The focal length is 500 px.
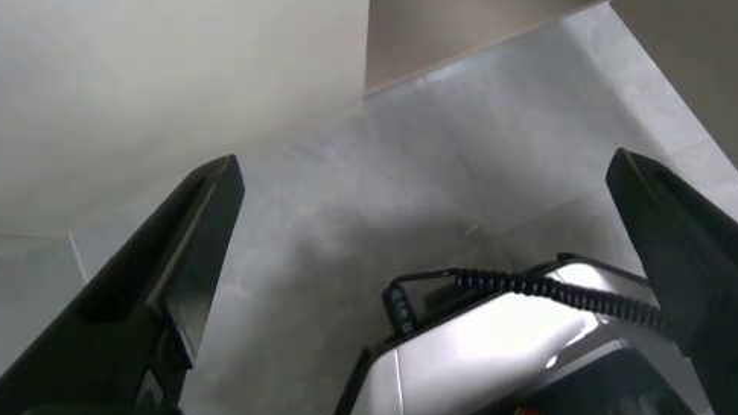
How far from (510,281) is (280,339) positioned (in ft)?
1.242

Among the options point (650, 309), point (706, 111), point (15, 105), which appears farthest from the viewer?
point (706, 111)

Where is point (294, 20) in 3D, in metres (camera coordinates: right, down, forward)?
(-0.053, -0.134, 0.355)

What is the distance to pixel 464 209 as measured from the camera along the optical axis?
29.69 inches

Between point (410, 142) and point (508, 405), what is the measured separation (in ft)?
1.331

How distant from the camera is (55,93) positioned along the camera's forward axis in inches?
12.46

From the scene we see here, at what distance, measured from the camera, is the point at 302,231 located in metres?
0.739

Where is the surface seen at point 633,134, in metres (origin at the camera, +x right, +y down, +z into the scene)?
(0.425, -0.117, 0.772)

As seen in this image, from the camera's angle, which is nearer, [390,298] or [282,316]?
[390,298]

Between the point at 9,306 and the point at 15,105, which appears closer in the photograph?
the point at 15,105

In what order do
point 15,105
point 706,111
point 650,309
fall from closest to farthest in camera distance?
point 15,105
point 650,309
point 706,111

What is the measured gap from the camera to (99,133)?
0.396 meters

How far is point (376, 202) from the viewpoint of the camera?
749 mm

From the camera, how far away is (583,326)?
493 millimetres

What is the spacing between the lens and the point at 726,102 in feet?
1.965

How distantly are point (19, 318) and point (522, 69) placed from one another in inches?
29.33

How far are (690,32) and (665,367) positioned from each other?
1.323 ft

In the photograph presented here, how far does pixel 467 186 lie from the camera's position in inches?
29.83

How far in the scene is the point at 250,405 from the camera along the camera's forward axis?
0.722m

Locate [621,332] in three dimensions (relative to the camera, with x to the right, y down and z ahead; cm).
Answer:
(25.7, 12.7, 49.5)

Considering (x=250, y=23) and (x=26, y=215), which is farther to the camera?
(x=26, y=215)

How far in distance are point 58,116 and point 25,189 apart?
131mm

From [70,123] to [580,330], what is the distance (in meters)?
0.483
